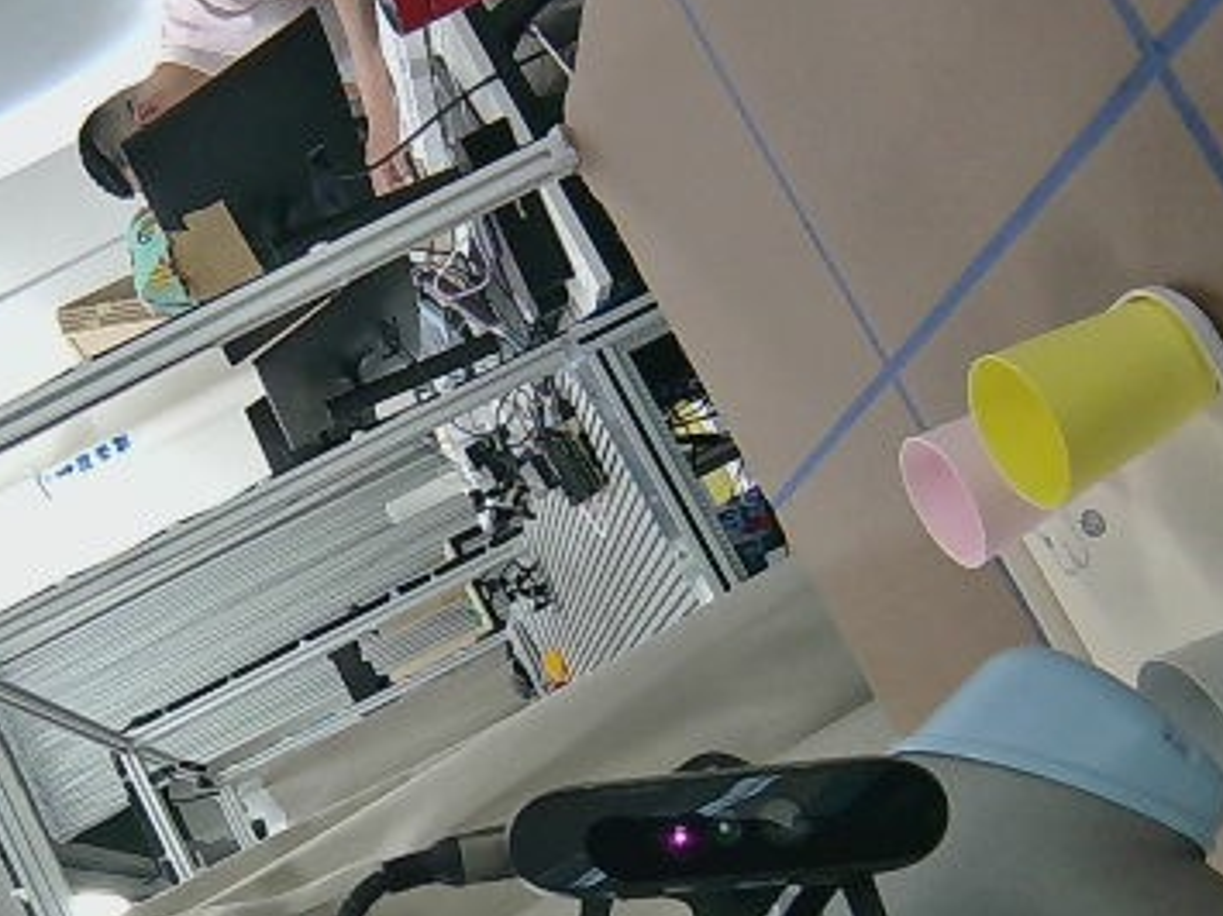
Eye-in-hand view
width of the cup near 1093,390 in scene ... 0.065 metres
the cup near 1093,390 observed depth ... 0.683 metres
